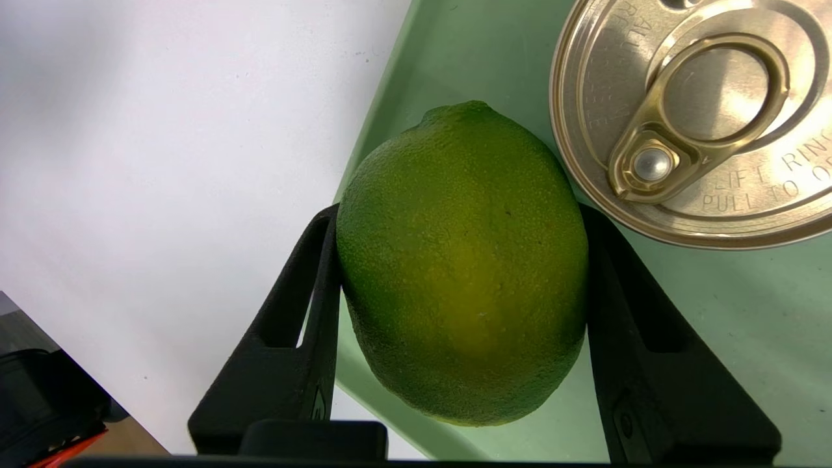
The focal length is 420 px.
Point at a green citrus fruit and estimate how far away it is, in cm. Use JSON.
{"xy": [461, 259], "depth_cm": 8.6}
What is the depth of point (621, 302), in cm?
8.6
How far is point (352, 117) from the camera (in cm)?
15.5
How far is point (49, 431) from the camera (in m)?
0.298
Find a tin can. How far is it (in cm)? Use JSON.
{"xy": [702, 117], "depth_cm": 8.2}
